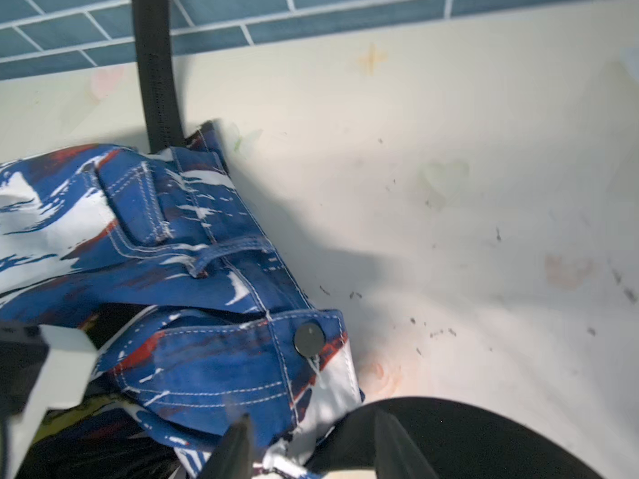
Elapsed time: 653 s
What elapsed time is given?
The elapsed time given is 653 s.

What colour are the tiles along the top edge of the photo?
The tiles are blue-grey with pale lines between them.

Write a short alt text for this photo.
A patterned garment with pale stitching lies crumpled on a pale, speckled surface, seen from a gripper's camera.

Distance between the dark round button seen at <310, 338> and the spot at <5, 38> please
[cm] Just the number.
57.5

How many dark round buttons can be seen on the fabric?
There is one dark round button on the fabric.

